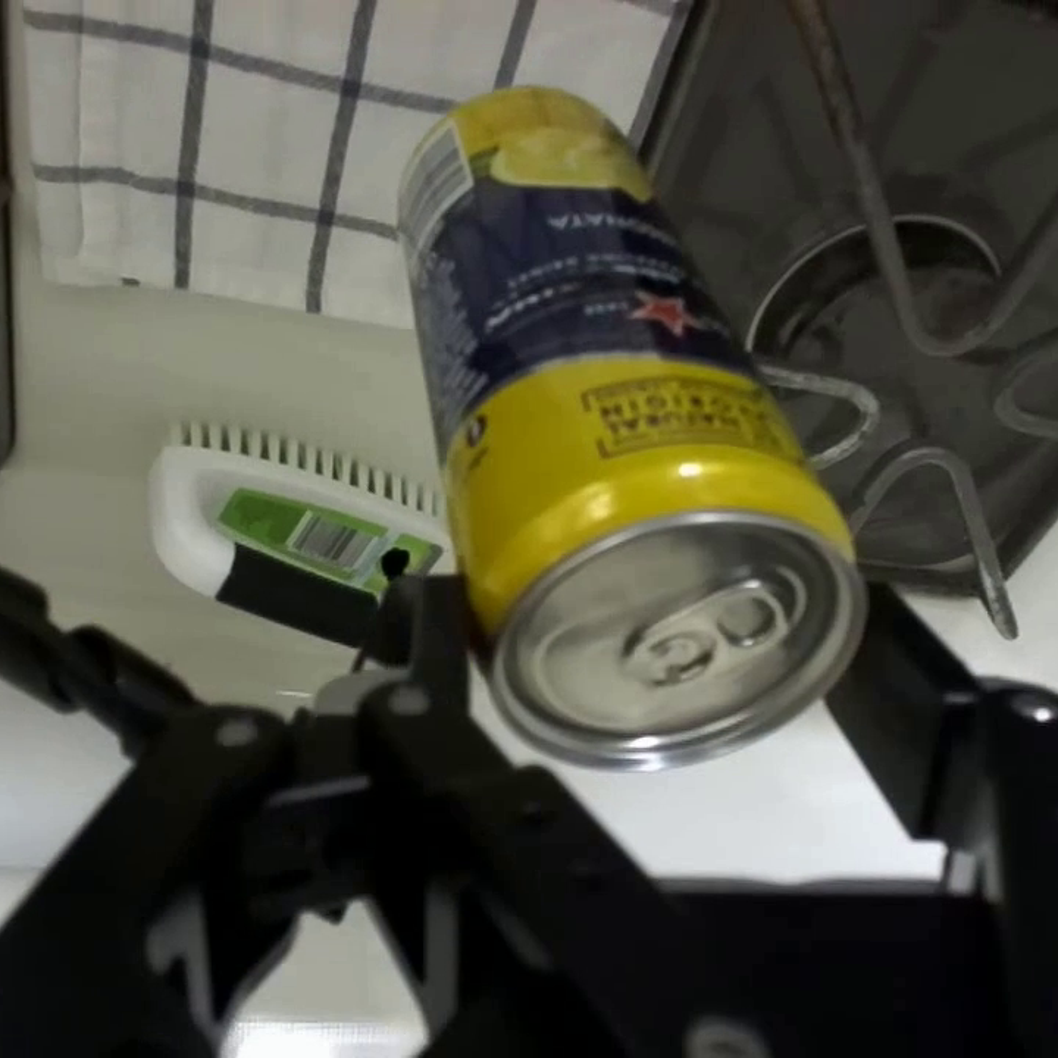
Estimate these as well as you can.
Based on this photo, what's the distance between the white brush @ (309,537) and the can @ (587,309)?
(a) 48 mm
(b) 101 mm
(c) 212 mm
c
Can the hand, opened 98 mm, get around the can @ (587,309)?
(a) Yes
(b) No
a
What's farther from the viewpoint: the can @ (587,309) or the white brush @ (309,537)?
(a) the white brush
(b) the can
a
